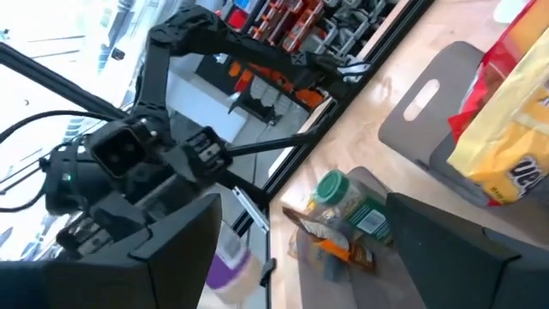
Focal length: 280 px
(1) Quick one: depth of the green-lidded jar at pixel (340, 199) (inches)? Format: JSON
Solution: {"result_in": 12.0}
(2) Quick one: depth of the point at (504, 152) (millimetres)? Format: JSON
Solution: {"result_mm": 152}
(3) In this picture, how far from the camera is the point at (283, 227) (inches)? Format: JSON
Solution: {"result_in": 24.8}
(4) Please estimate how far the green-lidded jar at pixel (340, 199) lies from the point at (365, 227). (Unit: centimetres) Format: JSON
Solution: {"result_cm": 5.4}
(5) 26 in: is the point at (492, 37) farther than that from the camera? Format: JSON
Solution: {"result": false}
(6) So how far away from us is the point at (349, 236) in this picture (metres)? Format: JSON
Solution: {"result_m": 0.402}
